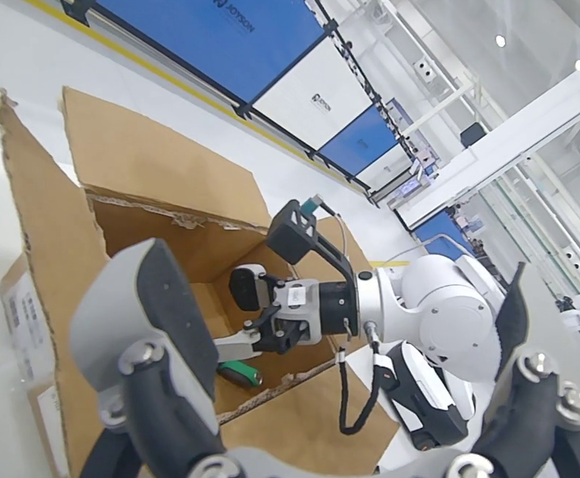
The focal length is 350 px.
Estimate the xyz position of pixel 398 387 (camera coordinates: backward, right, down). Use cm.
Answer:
(-214.5, 68.6, 95.5)

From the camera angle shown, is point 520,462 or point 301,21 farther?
point 301,21

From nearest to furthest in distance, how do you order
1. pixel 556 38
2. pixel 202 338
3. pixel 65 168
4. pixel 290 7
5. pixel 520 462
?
pixel 520 462, pixel 202 338, pixel 65 168, pixel 290 7, pixel 556 38

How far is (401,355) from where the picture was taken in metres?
2.186

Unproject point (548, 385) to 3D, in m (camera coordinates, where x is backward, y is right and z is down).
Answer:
(-0.068, 0.057, 0.033)

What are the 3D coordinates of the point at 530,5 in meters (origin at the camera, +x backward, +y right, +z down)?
(-4.725, 3.572, -3.568)

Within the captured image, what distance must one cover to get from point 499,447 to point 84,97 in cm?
45.7

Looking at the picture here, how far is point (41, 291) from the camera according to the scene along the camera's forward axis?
18.0 centimetres

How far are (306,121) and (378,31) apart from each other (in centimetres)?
352.9

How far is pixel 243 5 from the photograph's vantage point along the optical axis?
2399mm

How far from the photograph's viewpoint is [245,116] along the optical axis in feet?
10.672

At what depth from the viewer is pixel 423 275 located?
346 millimetres

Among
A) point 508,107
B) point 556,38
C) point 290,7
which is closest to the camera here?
point 290,7

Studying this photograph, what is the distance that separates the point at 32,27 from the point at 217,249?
187.8 cm

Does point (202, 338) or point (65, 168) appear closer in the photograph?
point (202, 338)

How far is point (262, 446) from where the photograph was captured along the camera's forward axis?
0.308m

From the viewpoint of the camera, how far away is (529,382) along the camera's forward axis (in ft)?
0.230

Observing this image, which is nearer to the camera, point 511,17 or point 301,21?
point 301,21

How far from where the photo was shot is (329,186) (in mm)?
4259

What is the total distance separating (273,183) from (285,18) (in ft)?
4.010

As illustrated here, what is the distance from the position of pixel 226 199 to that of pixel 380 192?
542.1cm

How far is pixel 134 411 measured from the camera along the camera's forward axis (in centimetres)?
7.7

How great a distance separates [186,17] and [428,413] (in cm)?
292.5
